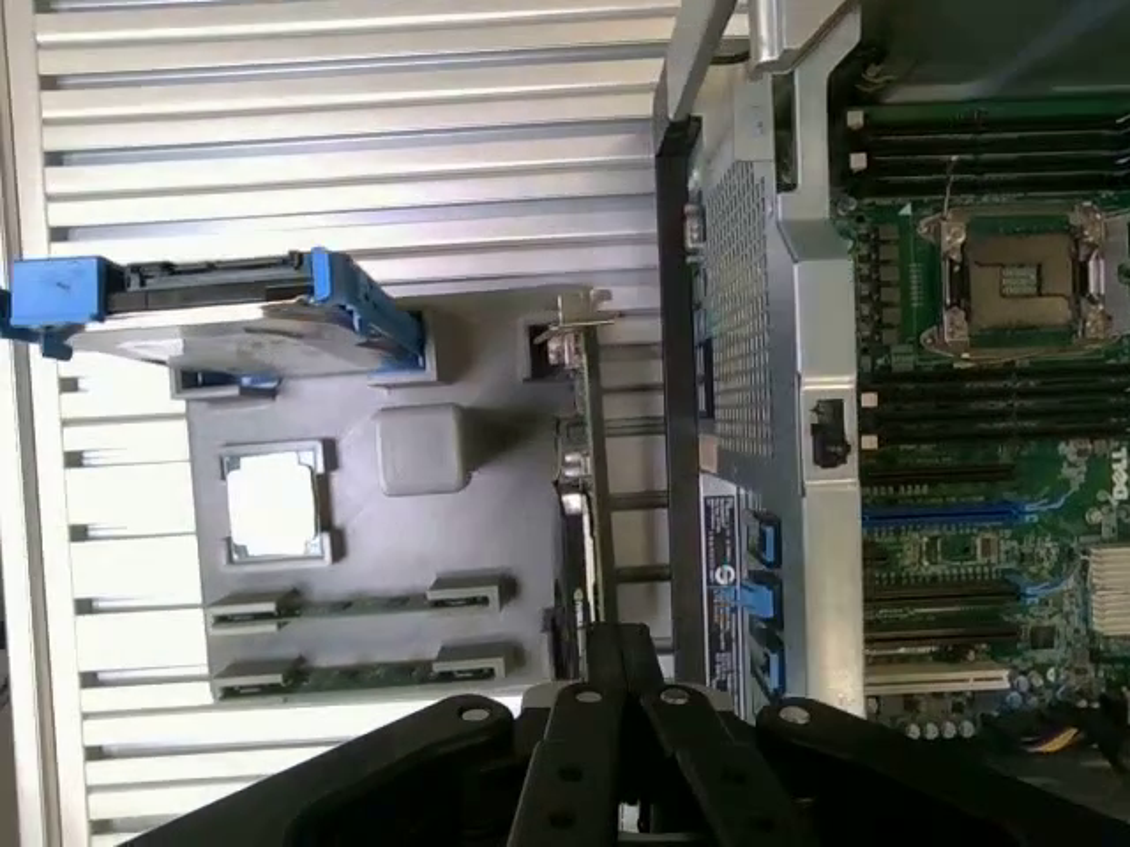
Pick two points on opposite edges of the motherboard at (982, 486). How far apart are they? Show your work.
True span ≈ 32.0 cm
Edges: (982, 104), (982, 738)
Apparent span = 738 - 104 = 634 px
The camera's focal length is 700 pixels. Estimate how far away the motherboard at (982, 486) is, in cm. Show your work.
Depth = focal length · true span / apparent span = 700 · 32.0 / 634 = 35.3 cm
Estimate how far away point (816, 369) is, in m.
0.199
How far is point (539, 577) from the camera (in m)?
0.362
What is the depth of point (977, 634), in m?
0.350
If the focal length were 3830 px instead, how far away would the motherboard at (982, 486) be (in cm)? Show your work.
Depth = focal length · true span / apparent span = 3830 · 32.0 / 634 = 193.3 cm
